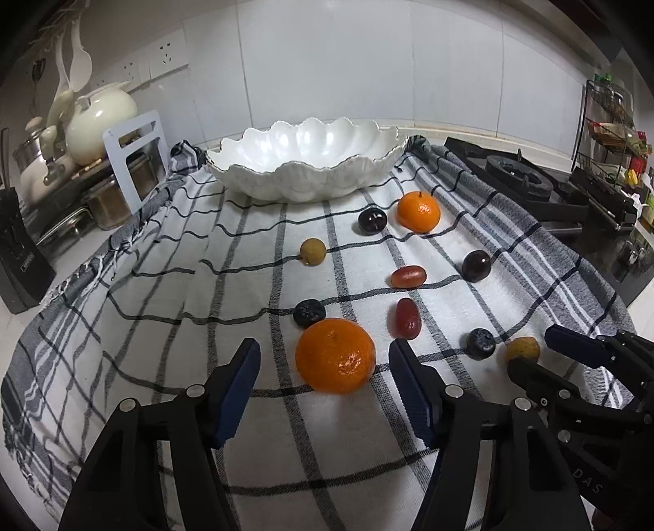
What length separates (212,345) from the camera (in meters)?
0.163

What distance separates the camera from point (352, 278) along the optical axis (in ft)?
0.670

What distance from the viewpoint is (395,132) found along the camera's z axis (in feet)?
1.061

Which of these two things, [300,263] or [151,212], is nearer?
[300,263]

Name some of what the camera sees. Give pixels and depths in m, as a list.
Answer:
- checked cloth (262, 436): 0.119 m
- white scalloped bowl (303, 163): 0.214 m

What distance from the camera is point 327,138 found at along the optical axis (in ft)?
1.354

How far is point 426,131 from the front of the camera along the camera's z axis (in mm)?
444

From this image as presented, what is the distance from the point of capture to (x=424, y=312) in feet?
0.572

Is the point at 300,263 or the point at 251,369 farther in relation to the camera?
the point at 300,263

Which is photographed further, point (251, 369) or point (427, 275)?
point (427, 275)

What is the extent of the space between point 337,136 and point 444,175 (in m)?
0.207

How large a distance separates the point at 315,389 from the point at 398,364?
51 millimetres

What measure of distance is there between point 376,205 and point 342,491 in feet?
0.890

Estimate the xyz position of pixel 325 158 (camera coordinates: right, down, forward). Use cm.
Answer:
(0.2, -20.5, 39.8)

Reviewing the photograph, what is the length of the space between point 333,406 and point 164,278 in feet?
0.670

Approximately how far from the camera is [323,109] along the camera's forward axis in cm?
41.5

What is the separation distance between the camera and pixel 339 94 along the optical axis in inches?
15.55

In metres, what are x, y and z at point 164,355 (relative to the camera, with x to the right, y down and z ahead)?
(-0.122, 0.060, 0.158)
